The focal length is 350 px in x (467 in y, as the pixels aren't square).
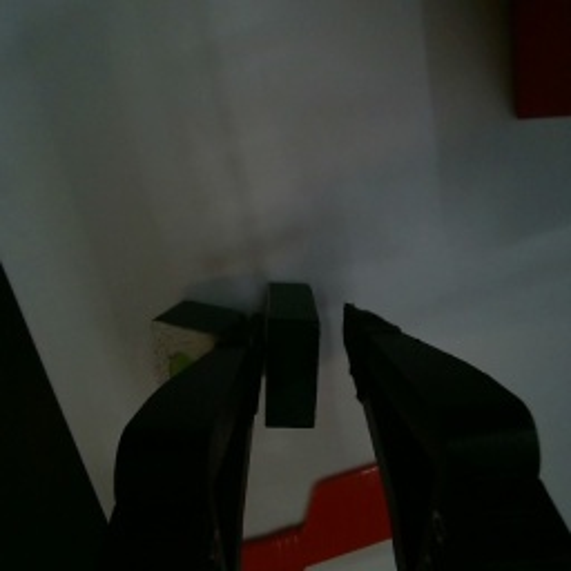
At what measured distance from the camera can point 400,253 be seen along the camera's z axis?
0.490 feet

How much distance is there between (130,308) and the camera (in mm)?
150

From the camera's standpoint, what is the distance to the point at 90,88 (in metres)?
0.128

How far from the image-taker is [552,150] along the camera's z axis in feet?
0.462

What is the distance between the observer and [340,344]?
6.27 inches

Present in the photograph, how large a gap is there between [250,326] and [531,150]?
0.411 feet

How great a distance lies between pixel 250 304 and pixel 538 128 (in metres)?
0.129

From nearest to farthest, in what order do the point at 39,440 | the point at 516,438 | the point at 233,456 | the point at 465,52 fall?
the point at 516,438, the point at 233,456, the point at 465,52, the point at 39,440

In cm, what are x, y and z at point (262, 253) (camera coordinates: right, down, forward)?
(-1.1, -1.0, 14.7)

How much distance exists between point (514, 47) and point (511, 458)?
11.6cm

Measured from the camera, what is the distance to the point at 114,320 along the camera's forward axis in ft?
0.496

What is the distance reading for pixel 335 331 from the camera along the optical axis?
0.516 ft

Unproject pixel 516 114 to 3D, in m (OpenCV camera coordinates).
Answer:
(0.090, -0.051, 0.137)

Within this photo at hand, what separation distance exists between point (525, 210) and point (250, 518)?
6.71 inches

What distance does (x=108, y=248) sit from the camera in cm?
14.3

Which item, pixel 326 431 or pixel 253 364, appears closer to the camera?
pixel 253 364

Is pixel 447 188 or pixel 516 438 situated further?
pixel 447 188

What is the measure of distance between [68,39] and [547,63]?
167 millimetres

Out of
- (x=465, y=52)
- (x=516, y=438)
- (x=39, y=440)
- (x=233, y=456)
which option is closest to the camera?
(x=516, y=438)

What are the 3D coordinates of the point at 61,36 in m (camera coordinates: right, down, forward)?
(-0.081, -0.067, 0.123)

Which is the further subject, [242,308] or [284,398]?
[242,308]

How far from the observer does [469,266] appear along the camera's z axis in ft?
0.499

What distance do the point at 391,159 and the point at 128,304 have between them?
119mm
